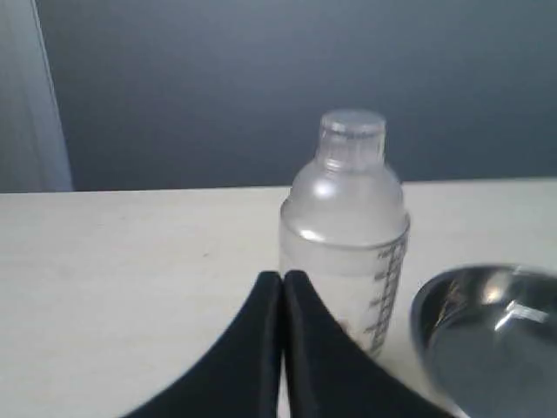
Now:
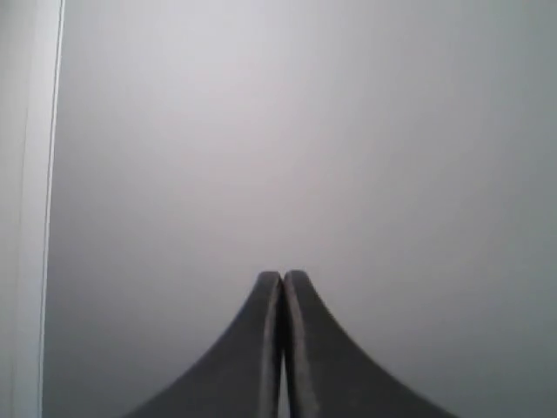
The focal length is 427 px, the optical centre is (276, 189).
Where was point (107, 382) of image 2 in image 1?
[120, 102]
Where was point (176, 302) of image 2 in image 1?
[179, 16]
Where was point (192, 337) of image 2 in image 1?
[200, 55]
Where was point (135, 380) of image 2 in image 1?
[147, 101]
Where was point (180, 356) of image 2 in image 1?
[190, 76]
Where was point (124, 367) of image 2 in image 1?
[134, 86]
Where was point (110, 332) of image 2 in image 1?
[114, 49]
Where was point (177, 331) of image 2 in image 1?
[183, 49]
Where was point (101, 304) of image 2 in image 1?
[99, 18]
